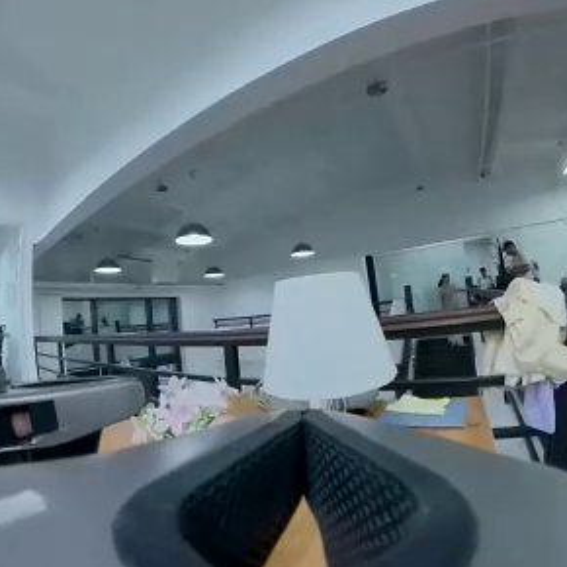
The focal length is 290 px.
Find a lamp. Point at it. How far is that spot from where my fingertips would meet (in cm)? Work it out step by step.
Where the fingertips would meet: pixel (285, 404), depth ~ 10.7 cm
Lamp: pixel (327, 339), depth ~ 38.5 cm
Ahead = object depth - fingertip depth = 38.5 - 10.7 = 27.8 cm
Right of the fingertips ~ 3.8 cm
Down from the fingertips ~ 4.5 cm
Distance = sqrt(ahead**2 + right**2 + down**2) = sqrt(27.8**2 + 3.8**2 + 4.5**2) = 28.4 cm
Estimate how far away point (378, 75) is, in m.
2.573
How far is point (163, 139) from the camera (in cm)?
157.6
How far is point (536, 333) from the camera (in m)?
0.654
